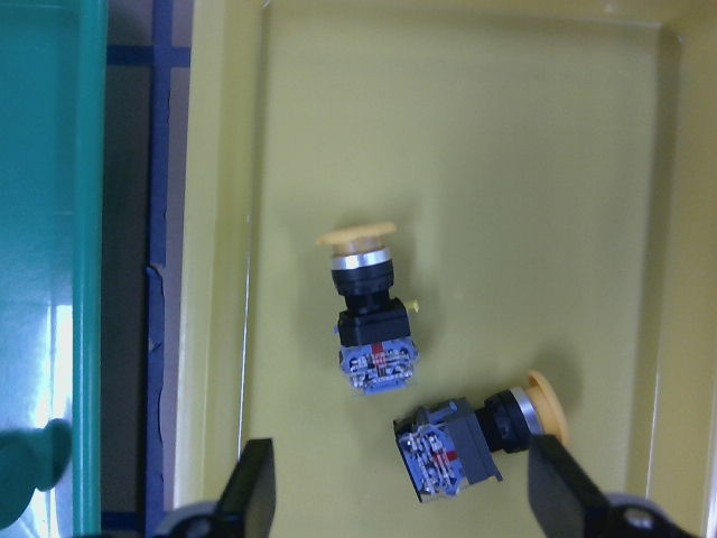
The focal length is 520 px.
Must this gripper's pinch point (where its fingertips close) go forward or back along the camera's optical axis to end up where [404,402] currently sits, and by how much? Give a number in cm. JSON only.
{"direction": "forward", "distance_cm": 10.7}

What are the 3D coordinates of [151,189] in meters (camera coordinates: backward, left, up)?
(-0.258, 0.104, 0.039)

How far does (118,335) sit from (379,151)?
160mm

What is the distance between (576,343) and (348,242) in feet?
0.43

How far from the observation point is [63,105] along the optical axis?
0.832ft

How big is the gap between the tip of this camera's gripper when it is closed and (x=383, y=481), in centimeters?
12.0

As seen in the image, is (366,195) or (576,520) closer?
(576,520)

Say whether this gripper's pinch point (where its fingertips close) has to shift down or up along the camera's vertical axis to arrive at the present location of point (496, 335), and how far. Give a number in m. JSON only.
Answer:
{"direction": "up", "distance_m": 0.024}

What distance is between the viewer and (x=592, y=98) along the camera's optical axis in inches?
10.37

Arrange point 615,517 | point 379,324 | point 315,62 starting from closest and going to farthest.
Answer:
point 615,517 → point 379,324 → point 315,62

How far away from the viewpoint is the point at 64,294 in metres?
0.26

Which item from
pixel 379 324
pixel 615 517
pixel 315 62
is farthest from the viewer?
pixel 315 62

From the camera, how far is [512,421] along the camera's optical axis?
0.778 ft

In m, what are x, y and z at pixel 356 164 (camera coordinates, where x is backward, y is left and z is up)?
(-0.260, 0.002, 0.052)

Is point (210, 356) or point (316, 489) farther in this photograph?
point (316, 489)

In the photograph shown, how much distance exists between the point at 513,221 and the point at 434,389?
9.5 centimetres

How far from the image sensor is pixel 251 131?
0.840 feet

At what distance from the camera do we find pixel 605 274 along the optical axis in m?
0.27

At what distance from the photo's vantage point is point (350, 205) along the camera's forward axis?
0.26 metres

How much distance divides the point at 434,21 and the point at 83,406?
24.7 centimetres

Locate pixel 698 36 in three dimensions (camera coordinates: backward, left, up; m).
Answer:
(-0.259, -0.169, 0.117)

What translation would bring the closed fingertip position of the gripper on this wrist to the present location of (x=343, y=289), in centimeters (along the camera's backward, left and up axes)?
(-7.2, 2.0, 4.8)

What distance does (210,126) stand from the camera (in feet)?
0.75

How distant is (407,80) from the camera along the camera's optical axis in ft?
0.85

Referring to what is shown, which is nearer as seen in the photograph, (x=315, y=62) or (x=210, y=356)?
(x=210, y=356)

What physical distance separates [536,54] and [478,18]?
3.4cm

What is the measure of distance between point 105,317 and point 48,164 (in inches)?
3.15
